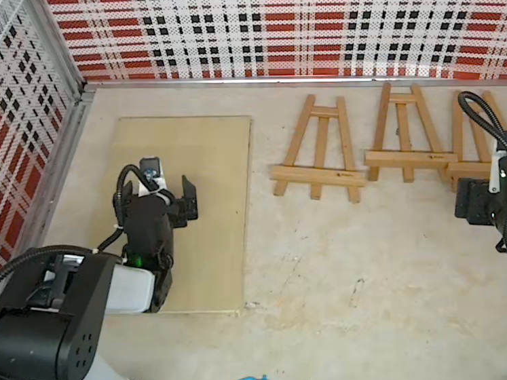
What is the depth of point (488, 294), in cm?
90.3
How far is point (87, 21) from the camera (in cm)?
112.9
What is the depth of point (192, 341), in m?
0.84
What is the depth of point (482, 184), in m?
0.75
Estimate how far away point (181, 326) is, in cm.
86.6
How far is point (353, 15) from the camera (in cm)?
114.8
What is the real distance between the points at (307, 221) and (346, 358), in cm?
26.6
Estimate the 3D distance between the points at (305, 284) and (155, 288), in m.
0.31
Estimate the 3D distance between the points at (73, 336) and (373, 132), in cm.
80.0
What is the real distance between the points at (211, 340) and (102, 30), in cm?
73.6
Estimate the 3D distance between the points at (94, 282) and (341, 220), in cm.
58.1
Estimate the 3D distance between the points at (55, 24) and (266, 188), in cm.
61.1
